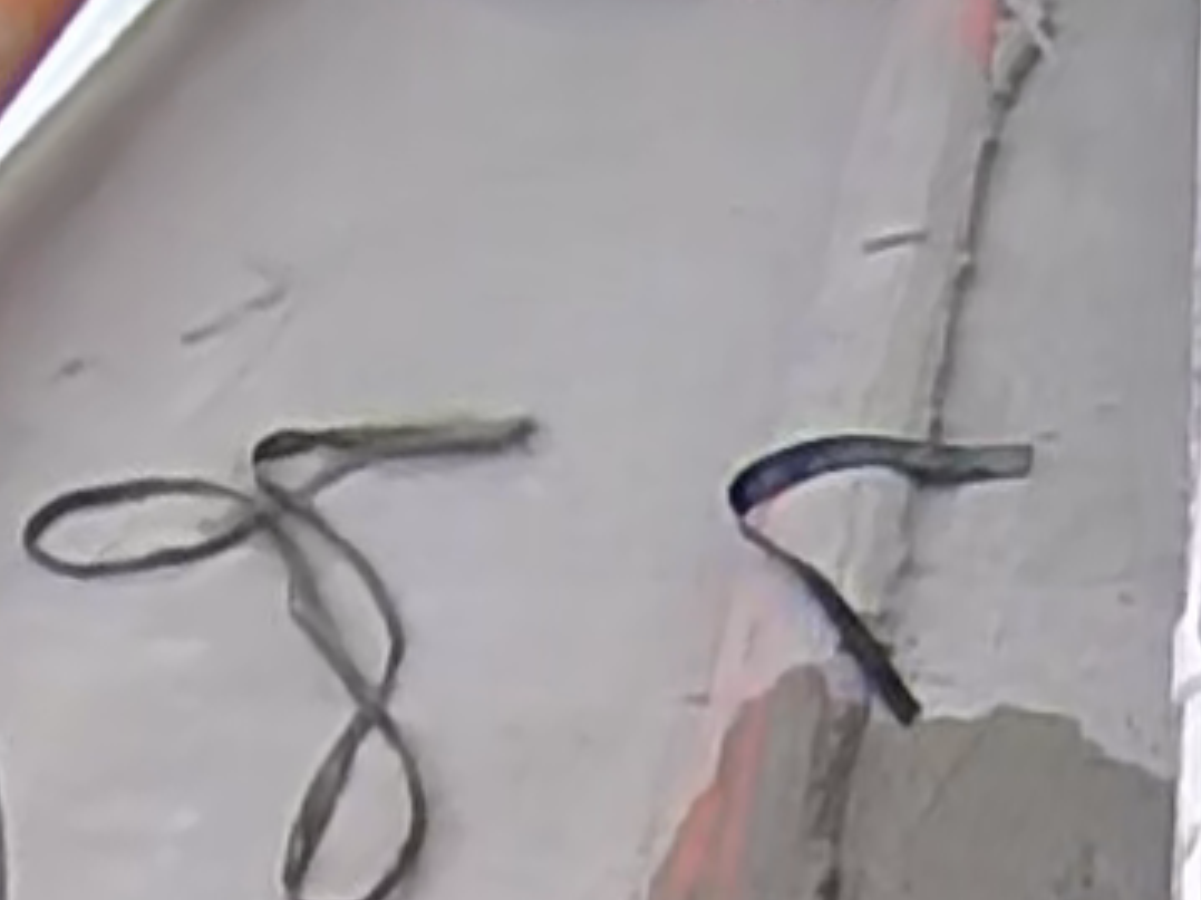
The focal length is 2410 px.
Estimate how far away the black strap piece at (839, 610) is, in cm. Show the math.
Endpoints: (733, 477), (1028, 475)
Physical size ≈ 14.4 cm
Apparent size = √((1028 − 733)² + (477 − 475)²) = 295 px
Distance = focal length × physical size / apparent size = 2410 × 14.4 / 295 = 117.6 cm
